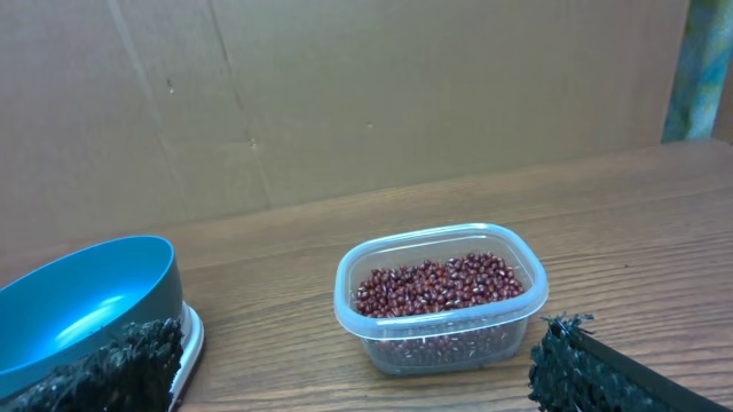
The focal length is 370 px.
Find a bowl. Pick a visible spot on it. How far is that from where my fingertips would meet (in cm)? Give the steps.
Where the fingertips would meet: pixel (362, 340), depth: about 9.5 cm
Bowl: pixel (456, 339), depth: about 26.3 cm
Ahead = object depth - fingertip depth = 26.3 - 9.5 = 16.8 cm
Right of the fingertips: about 6.6 cm
Down from the fingertips: about 6.1 cm
Distance = sqrt(ahead^2 + right^2 + down^2) = sqrt(16.8^2 + 6.6^2 + 6.1^2) = 19.1 cm
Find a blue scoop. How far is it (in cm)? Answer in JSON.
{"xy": [108, 286], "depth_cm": 38.2}
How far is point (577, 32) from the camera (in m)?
0.547
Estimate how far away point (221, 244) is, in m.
0.565
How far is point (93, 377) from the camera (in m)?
0.065
